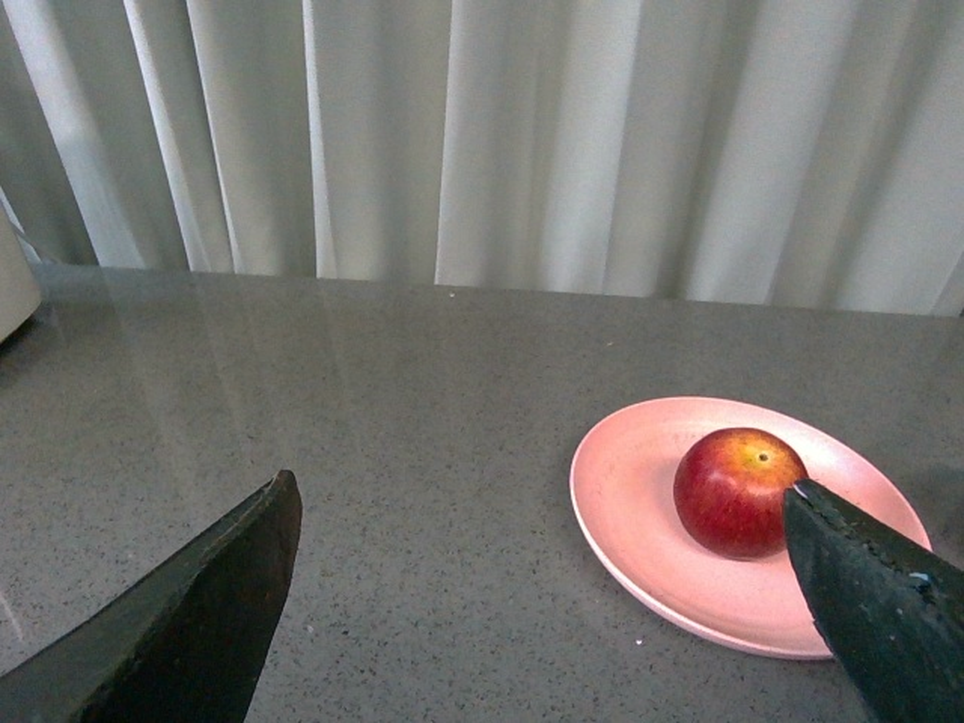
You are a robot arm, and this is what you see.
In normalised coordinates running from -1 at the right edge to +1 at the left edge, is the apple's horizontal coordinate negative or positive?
Negative.
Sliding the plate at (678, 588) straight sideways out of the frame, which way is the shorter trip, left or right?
Right.
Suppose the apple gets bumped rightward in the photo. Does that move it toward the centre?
No.
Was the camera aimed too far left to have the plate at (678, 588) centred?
Yes.
